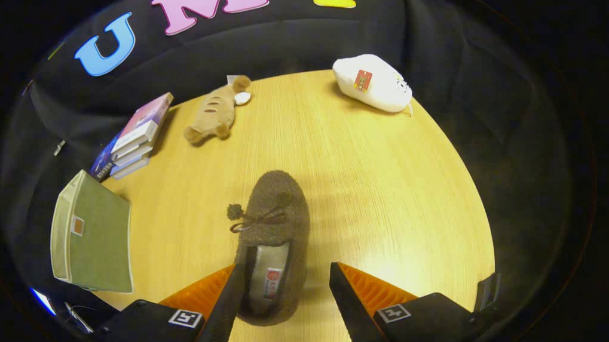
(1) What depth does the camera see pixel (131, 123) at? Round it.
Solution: 42 centimetres.
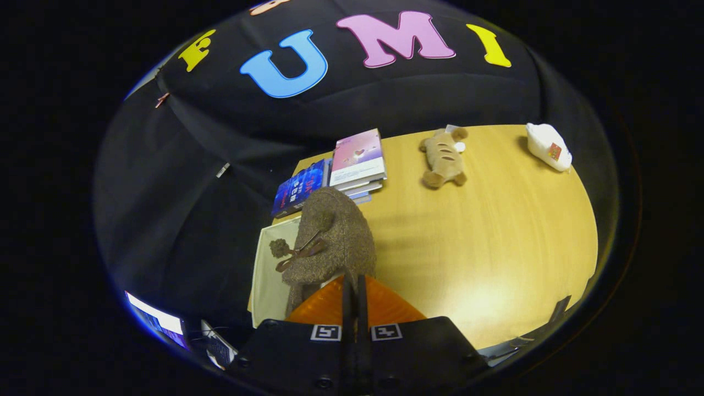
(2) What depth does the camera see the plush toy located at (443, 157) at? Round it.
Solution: 43 centimetres.
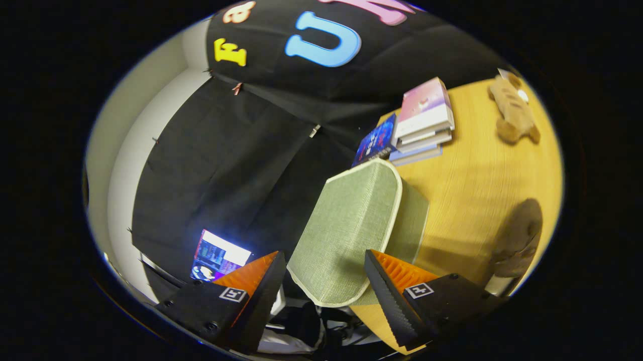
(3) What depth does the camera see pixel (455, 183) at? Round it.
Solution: 27 centimetres.
